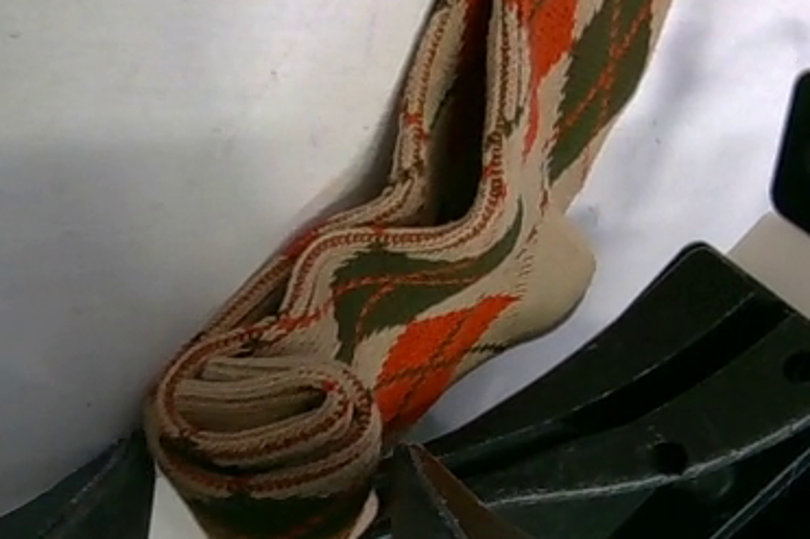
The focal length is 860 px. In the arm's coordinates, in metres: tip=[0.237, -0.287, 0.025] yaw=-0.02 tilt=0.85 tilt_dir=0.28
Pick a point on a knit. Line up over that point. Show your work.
Knit: at (276, 415)
Going straight down, the gripper lands at: (198, 411)
Offset right in the picture ≈ 0.002 m
Offset up in the picture ≈ 0.009 m
Picture right, in the arm's axes = (cos(yaw), sin(yaw)) = (cos(-0.02), sin(-0.02)) = (1.000, -0.020)
Picture up, in the arm's axes = (-sin(yaw), cos(yaw)) = (0.020, 1.000)
Move = offset right × picture right + offset up × picture up = 0.002 × (1.000, -0.020) + 0.009 × (0.020, 1.000) = (0.002, 0.009) m
Target = tip + move = (0.237, -0.287) + (0.002, 0.009) = (0.239, -0.278) m
Length of the move = √(0.002² + 0.009²) = 0.009 m
Already lined up (within 0.02 m)? 0.009 < 0.02, so yes
